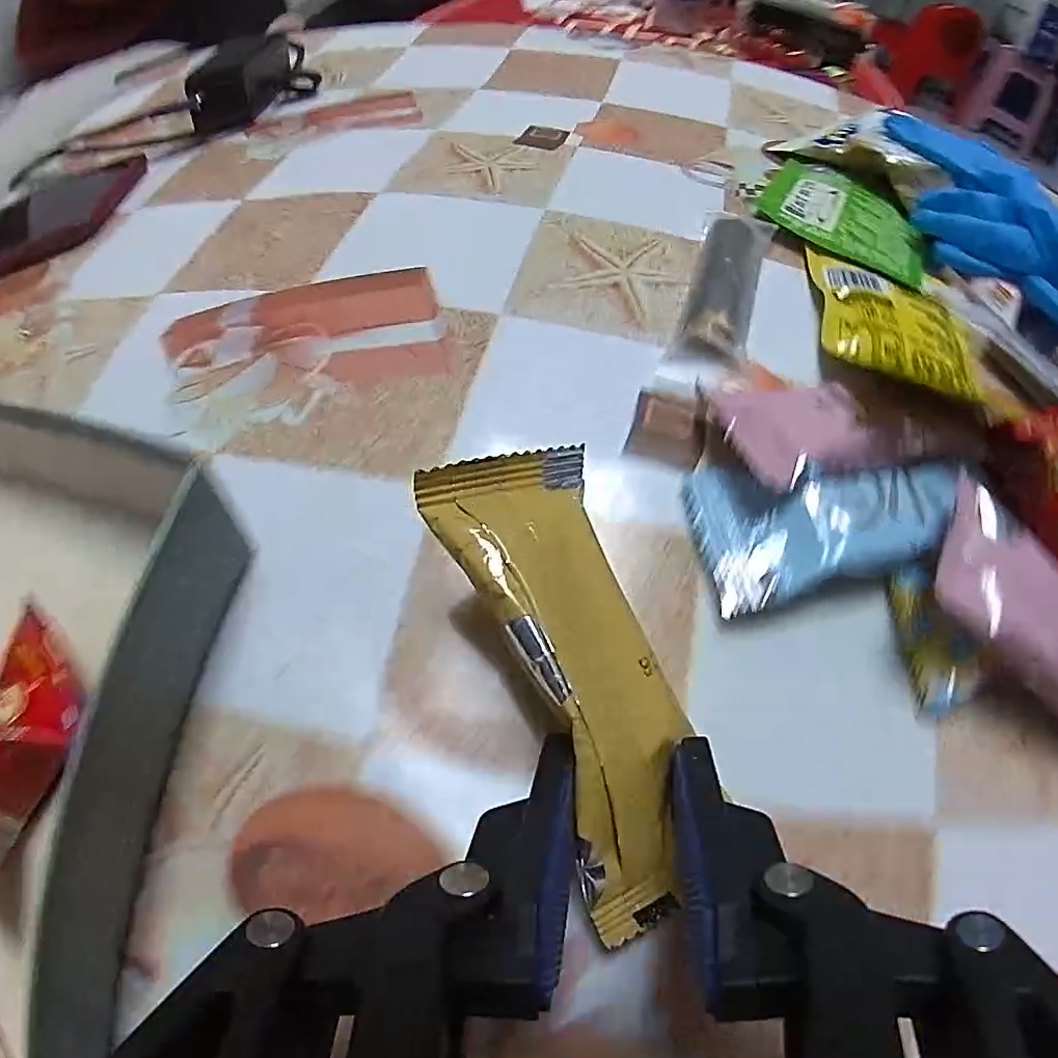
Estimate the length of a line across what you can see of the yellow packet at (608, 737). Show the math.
True size ≈ 9.2 cm
Edge pixels: (491, 458), (673, 890)
Apparent size = √((673 - 491)² + (890 - 458)²) = 469 px
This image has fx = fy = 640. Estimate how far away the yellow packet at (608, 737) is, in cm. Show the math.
Depth = focal length × true size / apparent size = 640 × 9.2 / 469 = 12.6 cm
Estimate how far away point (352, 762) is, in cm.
11.9
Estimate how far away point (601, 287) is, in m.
0.184
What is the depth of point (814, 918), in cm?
7.0
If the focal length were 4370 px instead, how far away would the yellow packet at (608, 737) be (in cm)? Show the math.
Depth = focal length × true size / apparent size = 4370 × 9.2 / 469 = 85.7 cm
